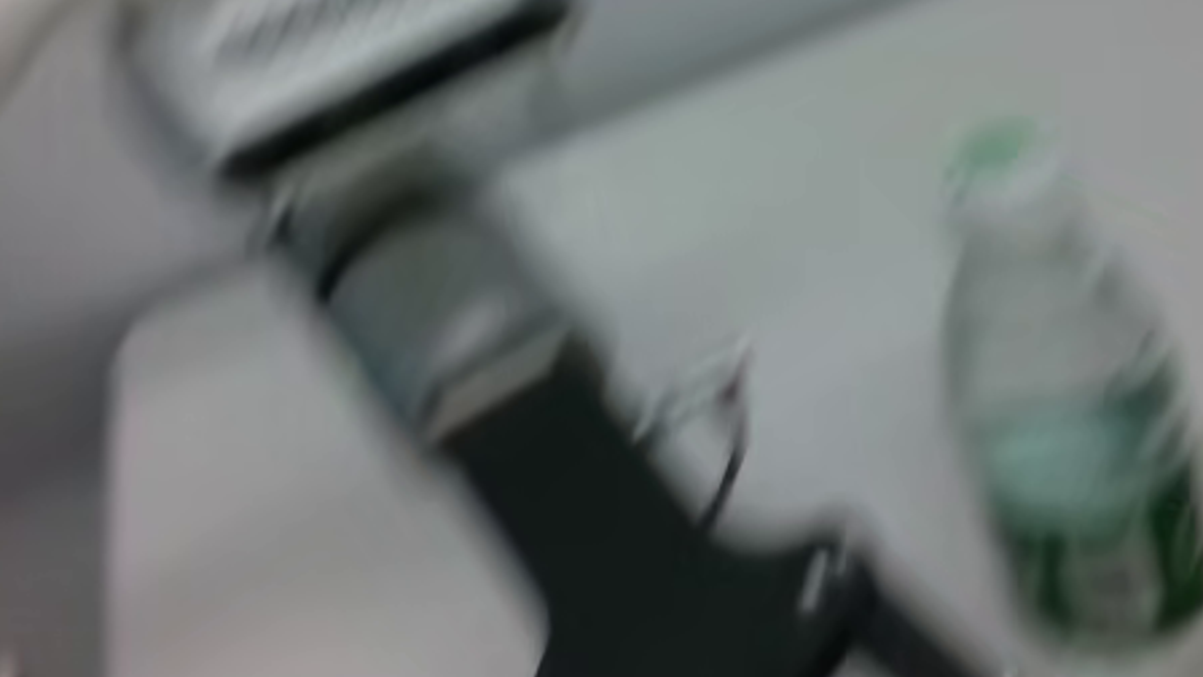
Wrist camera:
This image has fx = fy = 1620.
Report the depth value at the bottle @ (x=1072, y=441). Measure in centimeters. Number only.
41
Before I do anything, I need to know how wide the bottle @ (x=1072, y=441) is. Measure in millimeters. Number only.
57
